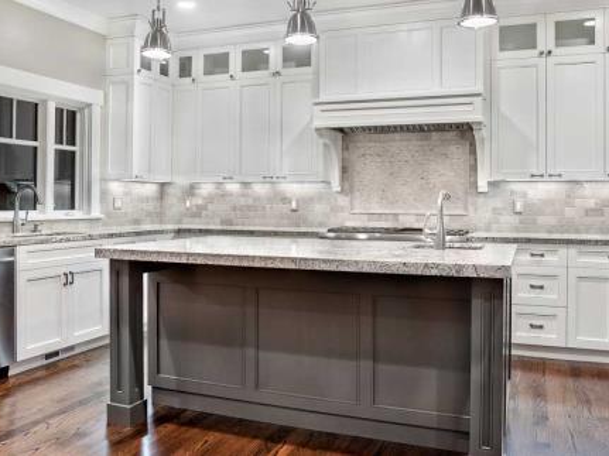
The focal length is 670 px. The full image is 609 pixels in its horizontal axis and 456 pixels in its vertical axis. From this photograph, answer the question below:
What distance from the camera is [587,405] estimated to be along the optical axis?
12.4 ft

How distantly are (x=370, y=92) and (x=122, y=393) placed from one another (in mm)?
3144

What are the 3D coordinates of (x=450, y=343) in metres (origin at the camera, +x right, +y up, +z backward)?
(0.63, -0.50, -2.89)

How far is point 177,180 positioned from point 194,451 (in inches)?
145

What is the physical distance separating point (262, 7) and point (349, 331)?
10.8 feet

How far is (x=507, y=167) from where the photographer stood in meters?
5.22

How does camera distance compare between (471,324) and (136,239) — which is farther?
(136,239)

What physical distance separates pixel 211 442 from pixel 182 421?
332mm

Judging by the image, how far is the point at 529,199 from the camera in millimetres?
5436

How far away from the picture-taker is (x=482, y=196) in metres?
5.55

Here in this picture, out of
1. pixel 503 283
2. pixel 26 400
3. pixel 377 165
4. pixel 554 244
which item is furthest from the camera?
pixel 377 165

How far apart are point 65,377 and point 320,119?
9.06ft

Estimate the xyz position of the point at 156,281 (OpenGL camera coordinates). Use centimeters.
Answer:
(-77, -28, -344)

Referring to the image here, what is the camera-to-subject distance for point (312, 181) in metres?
5.92

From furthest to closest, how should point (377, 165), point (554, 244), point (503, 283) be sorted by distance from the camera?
point (377, 165) > point (554, 244) > point (503, 283)

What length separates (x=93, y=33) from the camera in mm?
5612

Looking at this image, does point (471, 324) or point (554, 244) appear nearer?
point (471, 324)

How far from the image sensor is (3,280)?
13.4 feet

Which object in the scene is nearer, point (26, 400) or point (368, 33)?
point (26, 400)

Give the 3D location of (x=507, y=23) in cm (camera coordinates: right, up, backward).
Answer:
(156, 157, -516)

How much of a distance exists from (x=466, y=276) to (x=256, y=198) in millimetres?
4140

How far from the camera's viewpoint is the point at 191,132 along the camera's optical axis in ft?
20.7

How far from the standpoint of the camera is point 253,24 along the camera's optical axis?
5893 millimetres
